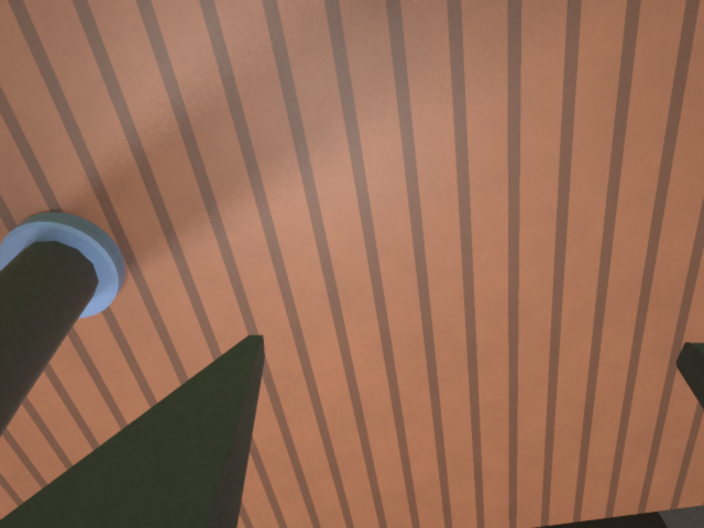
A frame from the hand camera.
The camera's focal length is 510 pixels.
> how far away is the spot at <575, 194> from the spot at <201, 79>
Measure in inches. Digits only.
11.6
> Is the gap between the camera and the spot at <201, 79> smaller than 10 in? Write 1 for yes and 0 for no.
0
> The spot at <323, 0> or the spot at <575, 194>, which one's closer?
spot at <323, 0>
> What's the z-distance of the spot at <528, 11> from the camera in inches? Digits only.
13.3
